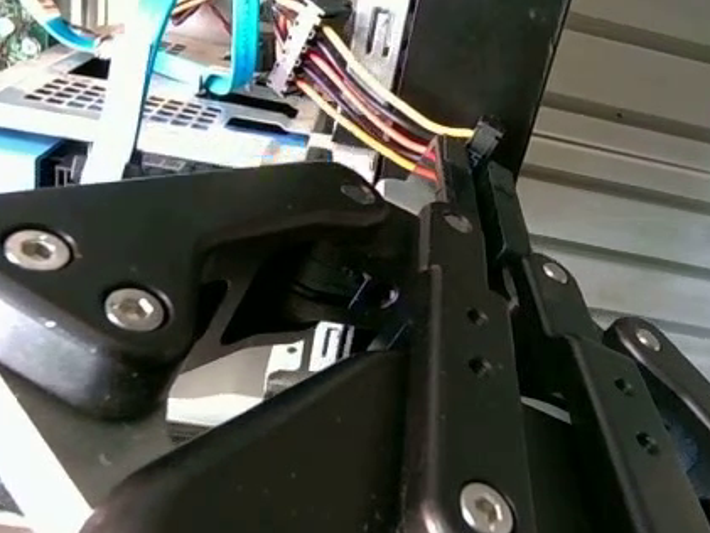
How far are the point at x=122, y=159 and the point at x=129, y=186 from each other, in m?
0.056m.
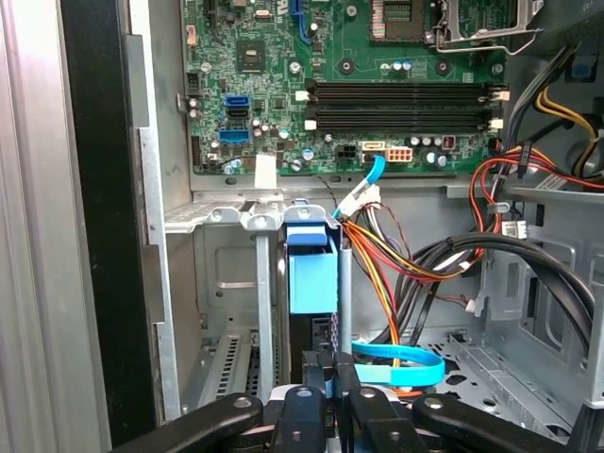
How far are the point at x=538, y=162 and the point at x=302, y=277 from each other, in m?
0.209m.
